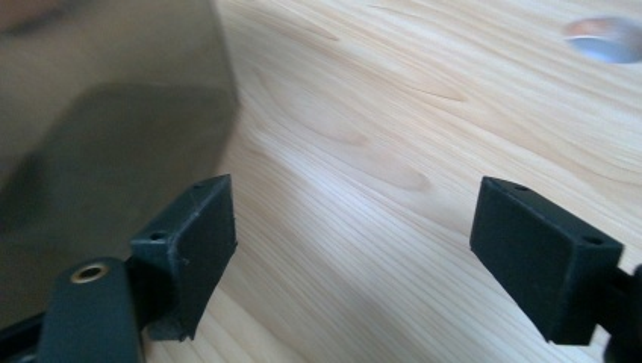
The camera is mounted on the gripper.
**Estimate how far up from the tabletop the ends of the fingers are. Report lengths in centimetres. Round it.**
5 centimetres.

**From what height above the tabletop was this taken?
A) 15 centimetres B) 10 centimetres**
A) 15 centimetres

